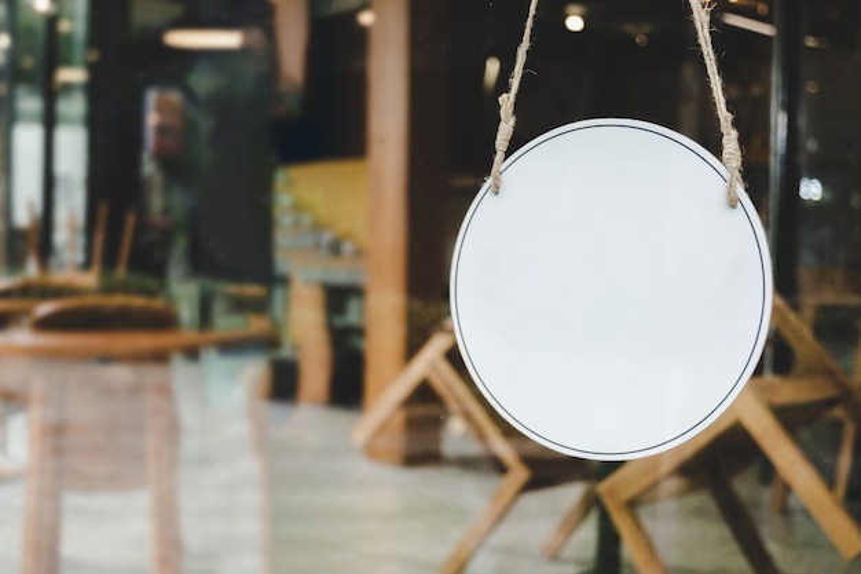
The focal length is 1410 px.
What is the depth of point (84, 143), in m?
3.774
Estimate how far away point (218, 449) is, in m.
3.689
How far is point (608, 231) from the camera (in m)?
1.920
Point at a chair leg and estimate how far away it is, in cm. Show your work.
Pixel: (402, 387)
Edge pixels: (355, 442), (447, 332)
Apparent size = √((447 - 355)² + (442 - 332)²) = 143 px
Real size ≈ 28.0 cm
Depth = focal length · real size / apparent size = 1410 · 28.0 / 143 = 276.1 cm
